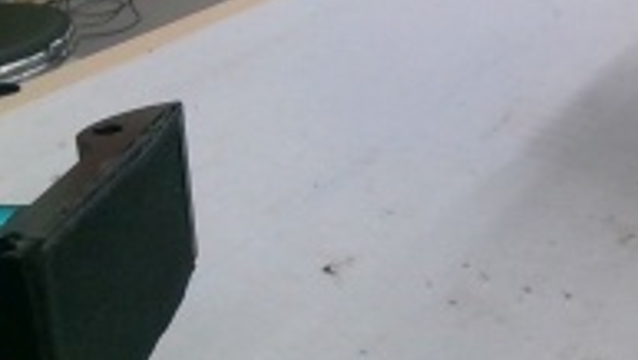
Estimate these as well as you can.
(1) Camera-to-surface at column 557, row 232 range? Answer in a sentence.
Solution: The depth is 0.280 m.
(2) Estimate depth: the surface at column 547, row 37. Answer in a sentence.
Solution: It's about 0.432 m away.
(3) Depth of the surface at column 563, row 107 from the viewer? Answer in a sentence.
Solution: It's roughly 0.360 m from the lens.
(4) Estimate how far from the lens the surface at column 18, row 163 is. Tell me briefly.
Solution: Roughly 0.376 m from the viewpoint.
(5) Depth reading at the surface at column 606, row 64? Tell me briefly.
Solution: 0.395 m from the camera.
